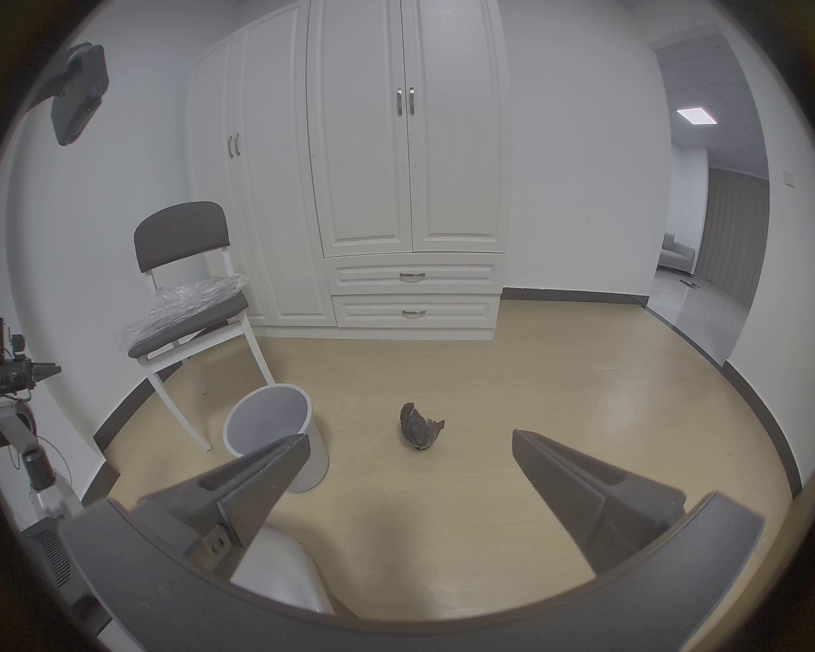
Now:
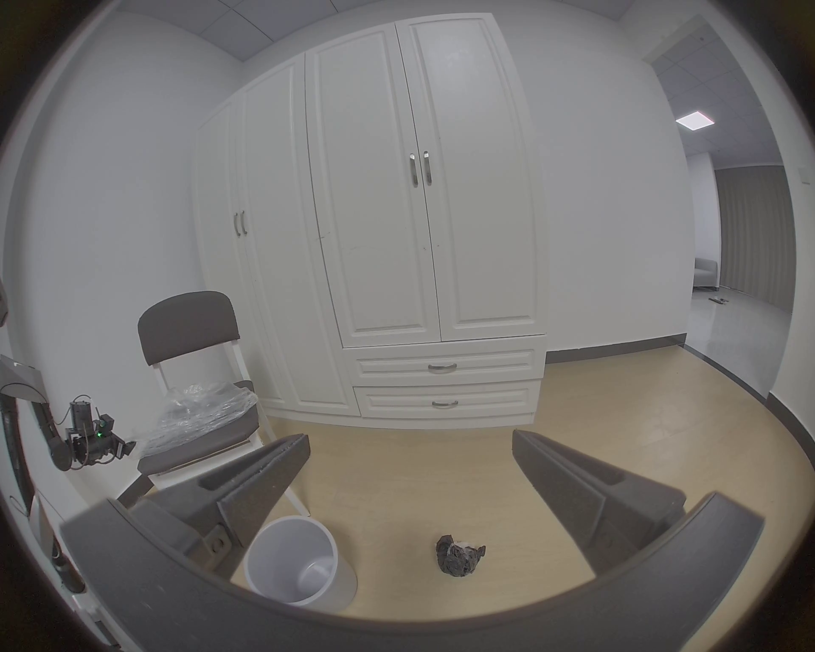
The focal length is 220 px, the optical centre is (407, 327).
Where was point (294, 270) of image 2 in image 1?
[284, 186]
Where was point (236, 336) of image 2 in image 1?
[226, 243]
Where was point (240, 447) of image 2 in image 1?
[228, 327]
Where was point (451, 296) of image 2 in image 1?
[424, 211]
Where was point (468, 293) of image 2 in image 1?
[438, 209]
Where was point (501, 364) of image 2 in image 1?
[464, 276]
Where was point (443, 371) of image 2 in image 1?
[413, 279]
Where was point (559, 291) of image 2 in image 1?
[528, 233]
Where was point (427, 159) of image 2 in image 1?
[412, 94]
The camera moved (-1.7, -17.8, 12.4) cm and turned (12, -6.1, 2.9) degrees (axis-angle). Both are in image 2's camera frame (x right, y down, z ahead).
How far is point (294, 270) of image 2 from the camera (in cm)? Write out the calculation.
Match in image 1: (284, 186)
Lens distortion: too large to triangulate
Depth ≈ 80.9 cm
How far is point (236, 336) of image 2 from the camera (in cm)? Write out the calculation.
Match in image 1: (226, 243)
Lens distortion: too large to triangulate
Depth ≈ 69.1 cm
